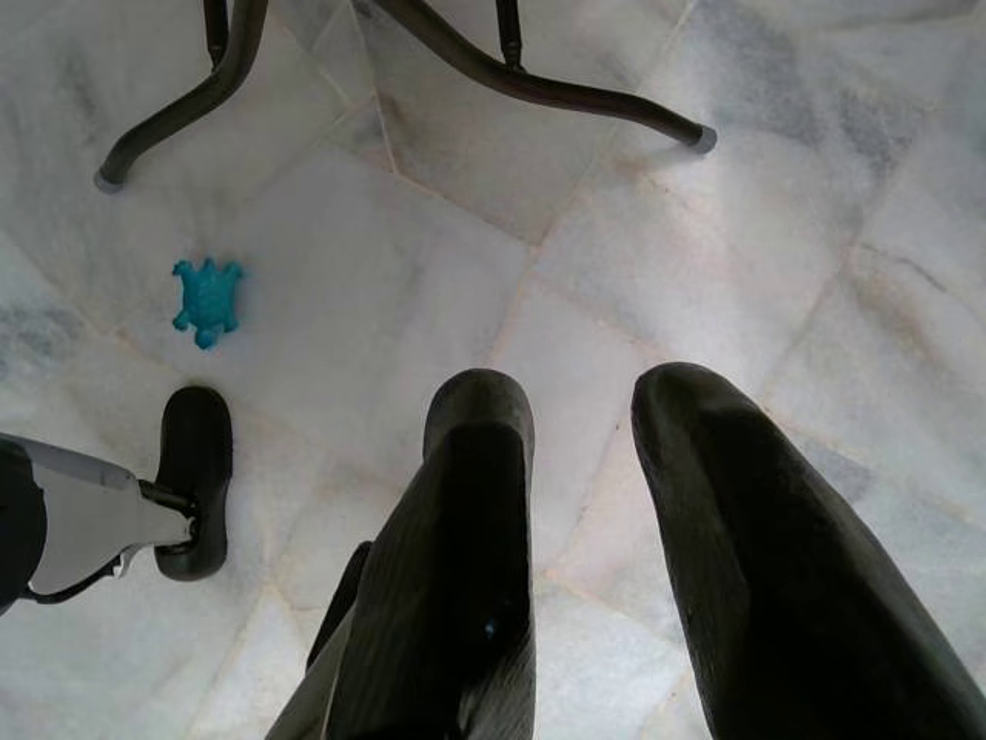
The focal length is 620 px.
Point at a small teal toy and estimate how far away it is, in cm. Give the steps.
Location: (210, 285)
Endpoints: (207, 259), (207, 349)
Size in the image = 349 − 259 = 90 px
Actual size ≈ 9.2 cm
Distance from the camera = focal length × actual size / size in the image = 620 × 9.2 / 90 = 63.4 cm
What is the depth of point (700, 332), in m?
0.645
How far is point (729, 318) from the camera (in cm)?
64.5
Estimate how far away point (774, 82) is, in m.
0.649
